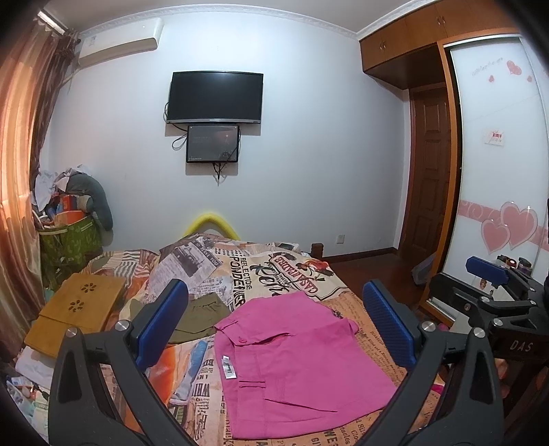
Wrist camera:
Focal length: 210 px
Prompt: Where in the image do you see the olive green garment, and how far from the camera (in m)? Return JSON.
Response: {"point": [199, 315], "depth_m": 0.57}

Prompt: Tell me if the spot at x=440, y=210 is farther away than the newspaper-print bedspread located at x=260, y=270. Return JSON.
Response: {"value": true}

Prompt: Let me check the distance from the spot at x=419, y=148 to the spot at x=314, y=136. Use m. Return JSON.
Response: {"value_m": 1.27}

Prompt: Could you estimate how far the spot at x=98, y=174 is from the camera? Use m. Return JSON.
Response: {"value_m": 1.27}

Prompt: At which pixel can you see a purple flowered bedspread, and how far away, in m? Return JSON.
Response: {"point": null, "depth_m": null}

